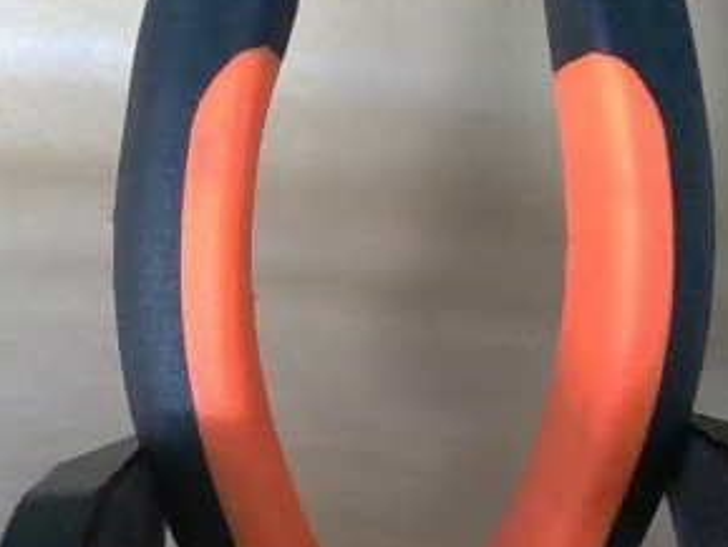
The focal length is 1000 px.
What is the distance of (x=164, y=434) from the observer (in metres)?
0.08

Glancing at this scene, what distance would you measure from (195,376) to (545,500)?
1.30 inches

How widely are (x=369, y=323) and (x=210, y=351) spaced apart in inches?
2.44

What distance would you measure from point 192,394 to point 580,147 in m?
0.04

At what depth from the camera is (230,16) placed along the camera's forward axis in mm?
86

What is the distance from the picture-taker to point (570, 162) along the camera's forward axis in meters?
0.09

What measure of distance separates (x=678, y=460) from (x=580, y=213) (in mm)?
25

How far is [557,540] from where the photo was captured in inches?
3.39

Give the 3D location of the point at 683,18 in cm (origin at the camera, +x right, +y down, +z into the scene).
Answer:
(2.9, -2.3, 9.2)

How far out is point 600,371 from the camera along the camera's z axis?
8.7 centimetres

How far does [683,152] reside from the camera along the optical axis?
0.09 meters

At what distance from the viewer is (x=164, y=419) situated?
0.276 feet

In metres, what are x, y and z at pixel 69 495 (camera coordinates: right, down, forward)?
(-0.024, 0.018, 0.080)

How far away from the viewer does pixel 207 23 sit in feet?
0.28
